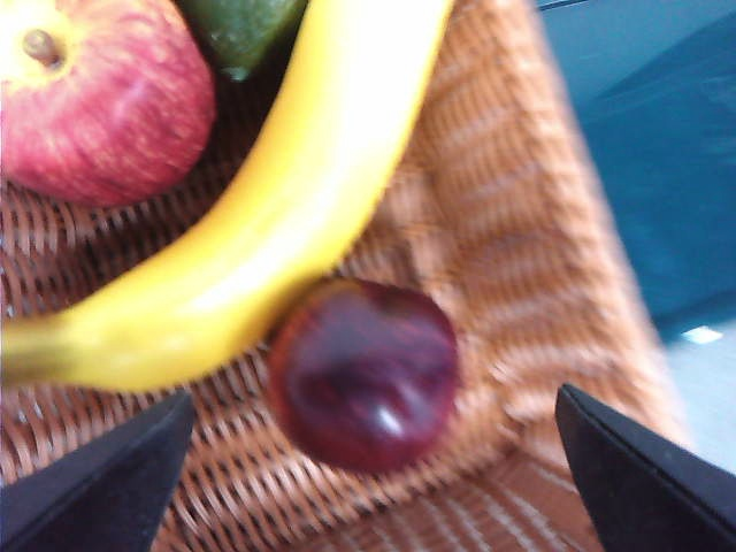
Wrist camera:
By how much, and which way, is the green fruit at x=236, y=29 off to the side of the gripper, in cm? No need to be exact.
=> 4 to the left
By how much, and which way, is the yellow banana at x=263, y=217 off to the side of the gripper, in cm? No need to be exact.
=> 3 to the left
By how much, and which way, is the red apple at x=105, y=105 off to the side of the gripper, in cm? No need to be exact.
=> 7 to the left
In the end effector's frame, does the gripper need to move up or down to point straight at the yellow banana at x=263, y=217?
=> up
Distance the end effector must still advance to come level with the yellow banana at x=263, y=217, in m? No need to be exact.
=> 0.05
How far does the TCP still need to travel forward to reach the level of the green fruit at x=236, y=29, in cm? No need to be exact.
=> 7
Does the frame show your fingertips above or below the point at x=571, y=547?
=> Above
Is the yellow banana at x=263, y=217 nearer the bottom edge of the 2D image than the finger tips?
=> No
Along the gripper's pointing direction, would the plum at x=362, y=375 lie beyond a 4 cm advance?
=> No
